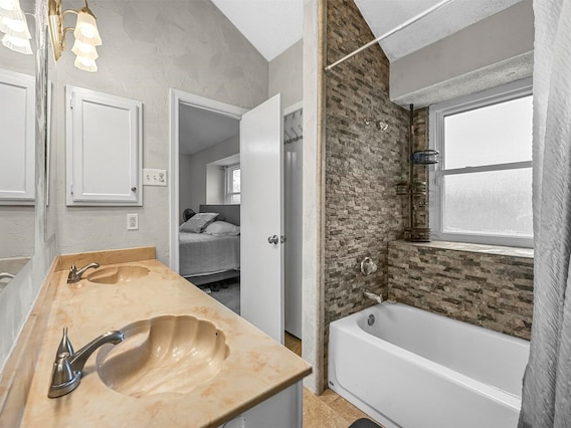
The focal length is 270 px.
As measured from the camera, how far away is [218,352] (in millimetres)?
731

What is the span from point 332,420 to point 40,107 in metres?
1.81

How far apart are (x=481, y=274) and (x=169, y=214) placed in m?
2.06

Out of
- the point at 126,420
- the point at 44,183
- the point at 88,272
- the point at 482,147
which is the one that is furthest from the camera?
the point at 482,147

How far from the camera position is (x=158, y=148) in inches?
75.0

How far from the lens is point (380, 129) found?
6.39 feet

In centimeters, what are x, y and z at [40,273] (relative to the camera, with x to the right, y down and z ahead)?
(-72, 18, 82)

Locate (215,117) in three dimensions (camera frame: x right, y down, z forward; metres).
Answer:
(-0.99, -1.38, 3.87)

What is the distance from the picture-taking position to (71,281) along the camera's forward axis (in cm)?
130

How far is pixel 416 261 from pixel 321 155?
1.02 meters

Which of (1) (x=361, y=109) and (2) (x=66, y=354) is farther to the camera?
(1) (x=361, y=109)

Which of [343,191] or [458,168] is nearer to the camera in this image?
[343,191]

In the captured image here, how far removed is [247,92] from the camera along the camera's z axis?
238 centimetres

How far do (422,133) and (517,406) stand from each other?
6.11 feet

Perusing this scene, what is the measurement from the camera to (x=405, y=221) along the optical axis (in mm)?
2188

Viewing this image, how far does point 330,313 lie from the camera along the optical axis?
166cm

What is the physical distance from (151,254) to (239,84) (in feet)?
5.07

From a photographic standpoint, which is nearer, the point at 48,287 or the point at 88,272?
the point at 48,287

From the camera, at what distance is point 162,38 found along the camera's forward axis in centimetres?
193

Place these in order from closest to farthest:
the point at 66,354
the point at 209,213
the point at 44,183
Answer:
the point at 66,354, the point at 44,183, the point at 209,213

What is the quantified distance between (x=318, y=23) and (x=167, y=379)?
1.87 meters

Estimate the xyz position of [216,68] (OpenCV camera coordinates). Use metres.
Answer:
(-0.55, -1.17, 2.19)

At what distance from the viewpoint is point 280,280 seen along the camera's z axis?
6.30 feet
